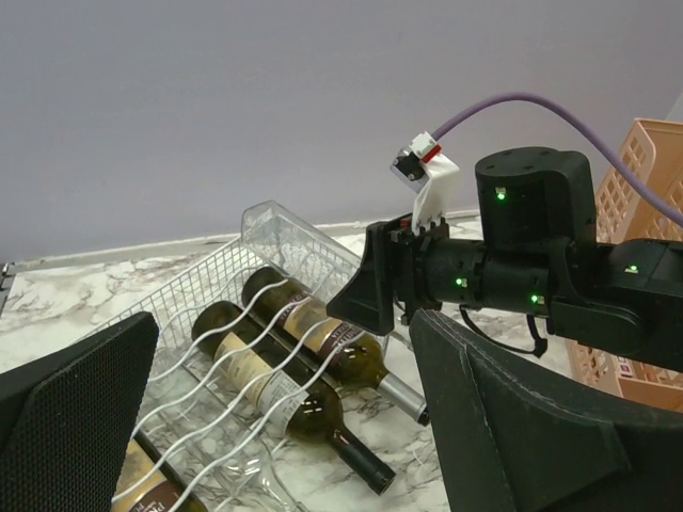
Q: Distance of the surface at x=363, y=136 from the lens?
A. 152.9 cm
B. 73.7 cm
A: B. 73.7 cm
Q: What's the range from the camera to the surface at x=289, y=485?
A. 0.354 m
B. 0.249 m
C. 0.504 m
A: C. 0.504 m
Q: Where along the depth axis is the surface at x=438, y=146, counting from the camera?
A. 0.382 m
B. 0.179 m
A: A. 0.382 m
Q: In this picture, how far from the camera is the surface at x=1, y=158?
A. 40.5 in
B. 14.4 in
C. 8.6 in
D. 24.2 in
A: D. 24.2 in
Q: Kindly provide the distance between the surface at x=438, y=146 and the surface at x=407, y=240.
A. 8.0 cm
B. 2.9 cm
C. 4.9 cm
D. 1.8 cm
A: A. 8.0 cm
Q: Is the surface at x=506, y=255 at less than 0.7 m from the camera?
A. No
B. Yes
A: B. Yes
